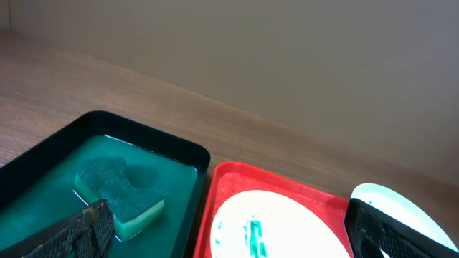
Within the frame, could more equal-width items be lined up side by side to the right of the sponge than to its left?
yes

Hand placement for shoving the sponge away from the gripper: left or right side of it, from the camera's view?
right

